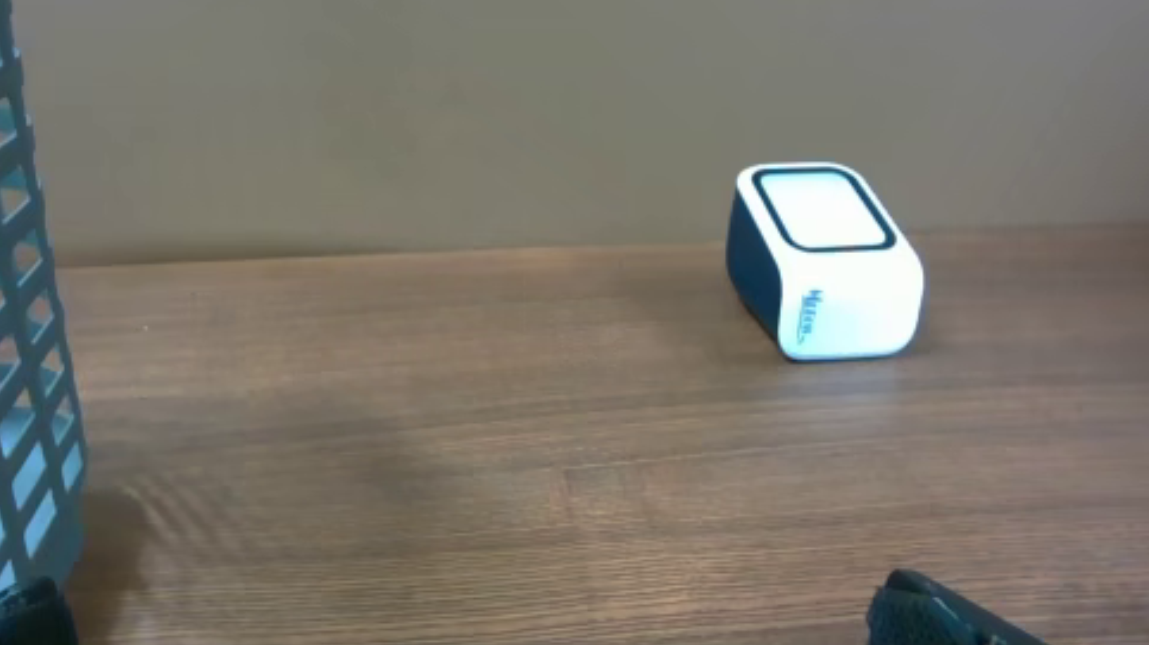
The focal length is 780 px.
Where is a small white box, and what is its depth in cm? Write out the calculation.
Pixel: (824, 270)
Opposite edges: (726, 260), (919, 260)
Size in the image = 919 − 726 = 193 px
Real size ≈ 12.0 cm
Depth = focal length × real size / size in the image = 780 × 12.0 / 193 = 48.5 cm
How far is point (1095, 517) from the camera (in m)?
0.351
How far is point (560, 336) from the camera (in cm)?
50.4
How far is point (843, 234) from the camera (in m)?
0.472
